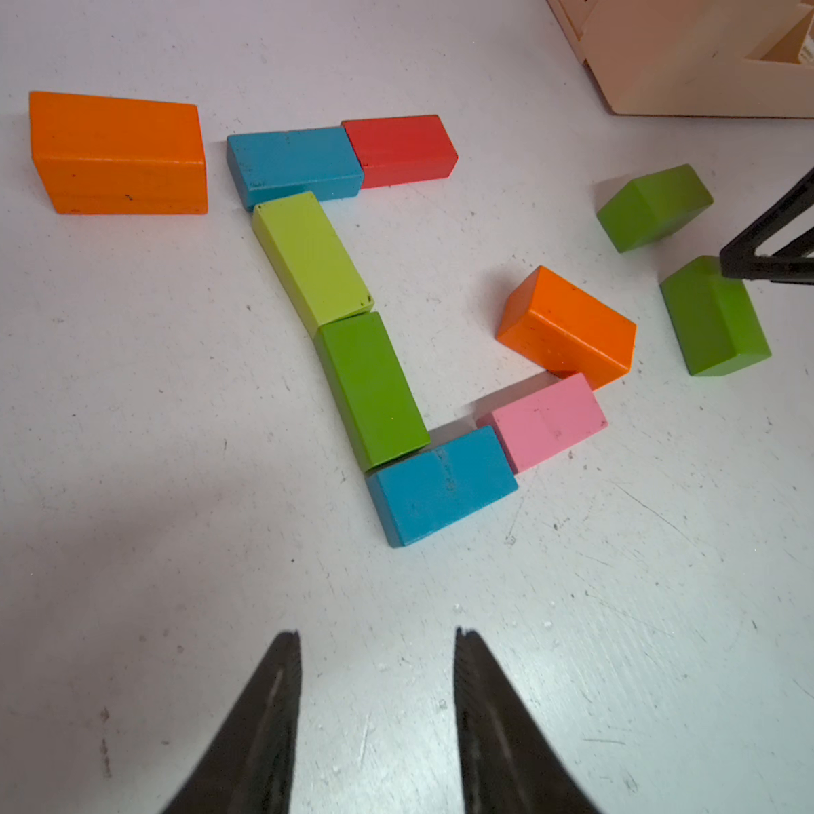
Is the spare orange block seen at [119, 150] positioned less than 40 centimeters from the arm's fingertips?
yes
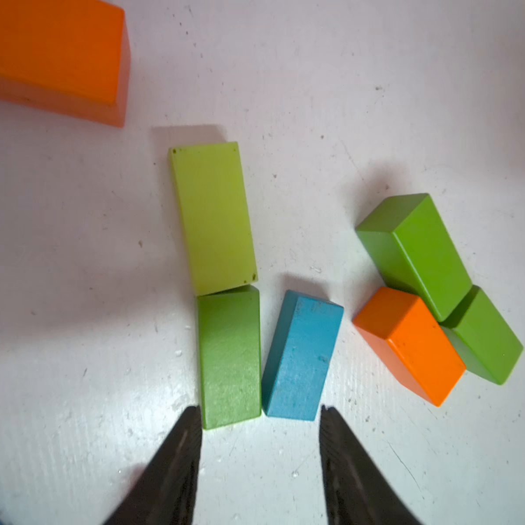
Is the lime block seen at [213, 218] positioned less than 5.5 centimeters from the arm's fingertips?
no
